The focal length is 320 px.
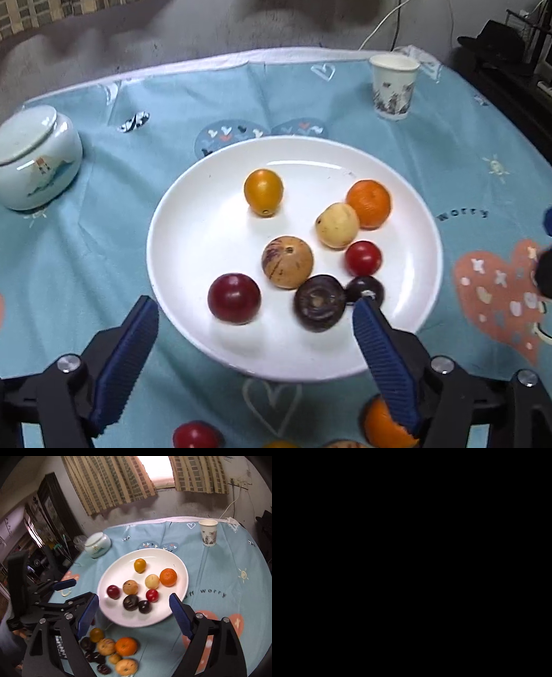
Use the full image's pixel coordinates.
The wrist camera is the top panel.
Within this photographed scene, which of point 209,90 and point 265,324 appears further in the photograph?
point 209,90

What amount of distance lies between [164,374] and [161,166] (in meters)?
0.23

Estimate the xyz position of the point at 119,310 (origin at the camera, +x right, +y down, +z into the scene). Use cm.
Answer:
(-12.7, 7.2, 23.7)

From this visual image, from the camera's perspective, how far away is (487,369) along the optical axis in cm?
21.7

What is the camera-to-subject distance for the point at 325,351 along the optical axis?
0.737 ft

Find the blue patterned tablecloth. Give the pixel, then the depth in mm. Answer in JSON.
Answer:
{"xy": [71, 280], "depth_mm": 252}

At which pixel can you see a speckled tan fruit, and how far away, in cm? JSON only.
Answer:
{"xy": [288, 262], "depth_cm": 23.9}

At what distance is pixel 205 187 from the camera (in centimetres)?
31.1

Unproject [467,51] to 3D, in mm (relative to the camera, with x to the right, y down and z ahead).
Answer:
(808, -696, 1020)

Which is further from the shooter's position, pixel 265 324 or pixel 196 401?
pixel 265 324

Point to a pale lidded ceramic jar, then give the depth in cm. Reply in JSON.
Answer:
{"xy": [32, 158], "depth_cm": 26.7}

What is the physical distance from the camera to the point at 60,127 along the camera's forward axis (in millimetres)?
301

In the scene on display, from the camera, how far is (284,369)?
0.20m

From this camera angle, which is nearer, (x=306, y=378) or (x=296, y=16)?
(x=306, y=378)

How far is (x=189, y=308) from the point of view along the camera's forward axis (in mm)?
233

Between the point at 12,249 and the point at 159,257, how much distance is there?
19.3 cm

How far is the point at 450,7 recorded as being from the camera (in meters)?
0.91

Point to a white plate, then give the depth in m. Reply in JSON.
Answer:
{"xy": [202, 228], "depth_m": 0.293}

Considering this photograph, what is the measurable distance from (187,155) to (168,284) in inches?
7.15

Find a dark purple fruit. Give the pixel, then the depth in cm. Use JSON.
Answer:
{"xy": [319, 303], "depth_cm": 22.9}

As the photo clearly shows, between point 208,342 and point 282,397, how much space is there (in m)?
0.07

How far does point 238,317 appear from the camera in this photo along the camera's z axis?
0.22 meters

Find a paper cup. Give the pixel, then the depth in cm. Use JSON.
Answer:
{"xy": [394, 87], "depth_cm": 38.8}
